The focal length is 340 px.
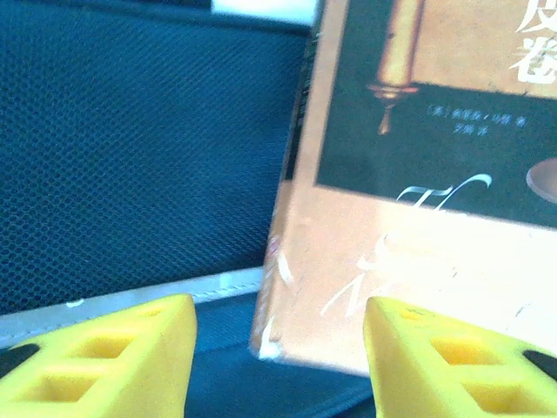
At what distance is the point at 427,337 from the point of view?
0.226 ft

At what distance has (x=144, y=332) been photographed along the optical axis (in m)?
0.070

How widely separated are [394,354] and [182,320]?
5.0 centimetres

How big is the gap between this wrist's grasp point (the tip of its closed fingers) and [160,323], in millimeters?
34

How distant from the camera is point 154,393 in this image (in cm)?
6.7

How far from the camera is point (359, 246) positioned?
131 mm

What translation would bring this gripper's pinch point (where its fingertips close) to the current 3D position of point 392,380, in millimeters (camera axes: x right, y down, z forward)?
(24, 8, -21)

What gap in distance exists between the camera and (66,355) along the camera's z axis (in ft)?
0.205

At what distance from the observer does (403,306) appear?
82 millimetres

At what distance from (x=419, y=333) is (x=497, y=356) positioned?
0.014 m

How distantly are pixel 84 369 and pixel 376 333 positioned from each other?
0.064m

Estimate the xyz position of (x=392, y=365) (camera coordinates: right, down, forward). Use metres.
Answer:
(0.025, 0.034, 0.073)

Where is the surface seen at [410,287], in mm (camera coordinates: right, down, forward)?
(51, 31, 131)

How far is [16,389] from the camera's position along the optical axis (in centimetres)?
5.3

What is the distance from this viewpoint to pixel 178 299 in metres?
0.085

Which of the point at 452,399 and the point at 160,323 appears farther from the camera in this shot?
the point at 160,323

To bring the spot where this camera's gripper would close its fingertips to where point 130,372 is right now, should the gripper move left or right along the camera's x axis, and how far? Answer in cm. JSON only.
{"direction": "left", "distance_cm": 2.6}

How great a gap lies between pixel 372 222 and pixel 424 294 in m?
0.034

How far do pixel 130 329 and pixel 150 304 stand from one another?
0.039ft

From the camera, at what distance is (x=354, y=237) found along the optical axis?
13.1 centimetres

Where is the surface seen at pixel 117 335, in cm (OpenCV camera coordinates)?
(-3.4, 2.7, 7.1)
